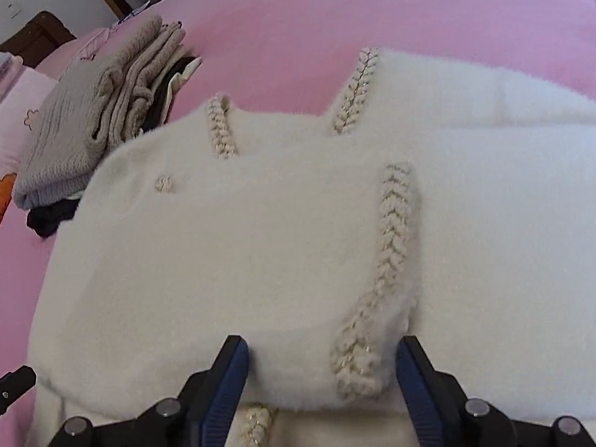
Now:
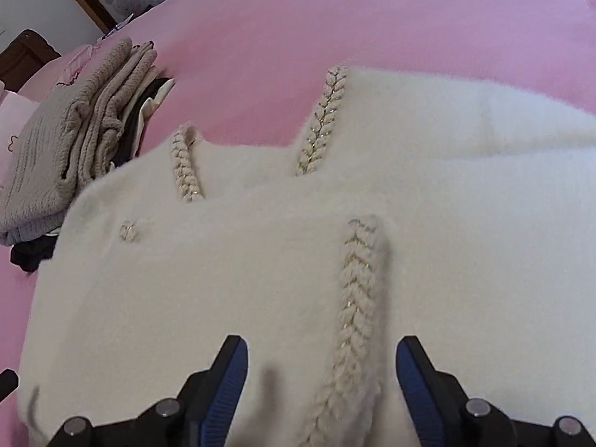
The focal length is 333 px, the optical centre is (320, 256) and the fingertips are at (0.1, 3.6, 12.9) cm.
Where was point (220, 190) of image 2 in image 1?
[256, 149]
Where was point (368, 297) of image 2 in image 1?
[405, 225]
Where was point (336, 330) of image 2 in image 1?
[376, 252]
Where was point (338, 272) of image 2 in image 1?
[377, 206]
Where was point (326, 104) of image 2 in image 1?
[359, 78]
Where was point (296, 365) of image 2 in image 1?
[338, 287]
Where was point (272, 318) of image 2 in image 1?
[313, 246]
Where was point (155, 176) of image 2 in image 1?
[189, 138]
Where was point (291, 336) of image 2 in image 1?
[332, 261]
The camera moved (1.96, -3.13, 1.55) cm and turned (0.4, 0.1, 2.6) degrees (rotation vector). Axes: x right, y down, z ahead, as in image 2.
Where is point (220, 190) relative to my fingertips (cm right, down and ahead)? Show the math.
Same point in image 1: (256, 149)
Lens distortion: too large to triangulate
Depth by eye ≈ 23.9 cm
Right of the camera ≈ -7.5 cm
Down from the camera ≈ -4.9 cm
Offset = (right, down, depth) - fingertips = (-7.5, -4.9, 23.9) - (0.1, 3.6, 12.9) = (-7.6, -8.5, 11.0) cm
Would the fingertips close on that exact spot? no
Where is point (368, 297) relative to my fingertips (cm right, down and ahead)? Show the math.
Same point in image 1: (405, 225)
Lens distortion: small
Corrected for the turn = (405, 225) rotated by (-0.4, -0.1, -2.6) degrees = (403, 224)
Shift in y = 224 - 297 = -73 px
Pixels from centre = 224 - 256 = -32 px
Depth = (focal length · move down - pixels from centre · move ahead) / shift = (333 · (-3.13) - (-32) · 1.55) / (-73) = (-1042.29 - (-49.6)) / (-73) = -992.69 / (-73) = 13.6 cm
Right of the camera = (x - centre x) · depth / focal length = (368 - 320) · 13.6 / 333 = 2.0 cm
Down from the camera = (y - centre y) · depth / focal length = (297 - 256) · 13.6 / 333 = 1.7 cm
Offset = (right, down, depth) - fingertips = (2.0, 1.7, 13.6) - (0.1, 3.6, 12.9) = (1.9, -1.9, 0.7) cm
Would the fingertips close on that exact spot? maybe
